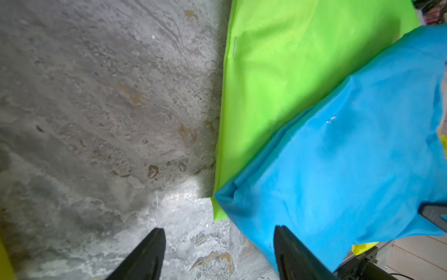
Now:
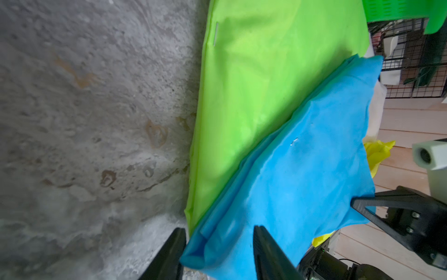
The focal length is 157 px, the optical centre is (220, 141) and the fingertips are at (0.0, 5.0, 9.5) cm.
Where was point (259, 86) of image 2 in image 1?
[276, 89]
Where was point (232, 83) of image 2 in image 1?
[250, 90]
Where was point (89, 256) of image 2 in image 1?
[141, 231]
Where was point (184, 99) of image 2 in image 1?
[210, 105]
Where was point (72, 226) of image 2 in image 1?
[129, 206]
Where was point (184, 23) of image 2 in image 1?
[208, 41]
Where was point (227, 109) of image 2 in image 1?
[246, 112]
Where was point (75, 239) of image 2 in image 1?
[131, 216]
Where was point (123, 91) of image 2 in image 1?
[162, 103]
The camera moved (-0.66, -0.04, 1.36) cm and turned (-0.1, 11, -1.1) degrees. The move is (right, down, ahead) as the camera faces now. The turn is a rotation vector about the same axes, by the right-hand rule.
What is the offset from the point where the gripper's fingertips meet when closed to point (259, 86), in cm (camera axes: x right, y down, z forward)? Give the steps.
Same point in image 1: (276, 89)
Lens distortion: small
With the camera's turn undone = (276, 89) rotated by (0.1, -11, 1.1) degrees = (245, 92)
Parallax in x = 245 − 259 = -14 px
Pixels from centre = 245 − 220 = 25 px
Depth = (focal length × move right − pixels from centre × move ahead) ÷ parallax = (157 × (-0.66) − 25 × 1.36) ÷ (-14) = (-103.62 − 34) ÷ (-14) = -137.62 ÷ (-14) = 9.8 cm
Right of the camera ≈ 2.4 cm
Down from the camera ≈ -3.2 cm
Offset = (right, down, depth) − fingertips = (2.4, -3.2, 9.8) − (0.0, 5.0, 9.5) = (2.4, -8.2, 0.3) cm
Is that point where the fingertips would close? no
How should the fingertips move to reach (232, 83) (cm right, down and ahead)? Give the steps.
Same point in image 1: (250, 90)
Lens distortion: small
With the camera's turn undone = (250, 90) rotated by (0.1, -11, 1.1) degrees = (220, 91)
Parallax in x = 220 − 232 = -12 px
Pixels from centre = 220 − 220 = 0 px
Depth = (focal length × move right − pixels from centre × move ahead) ÷ parallax = (157 × (-0.66) − 0 × 1.36) ÷ (-12) = (-103.62 − 0) ÷ (-12) = -103.62 ÷ (-12) = 8.6 cm
Right of the camera ≈ 0.7 cm
Down from the camera ≈ -3.0 cm
Offset = (right, down, depth) − fingertips = (0.7, -3.0, 8.6) − (0.0, 5.0, 9.5) = (0.7, -8.0, -0.9) cm
Is that point where the fingertips would close? no
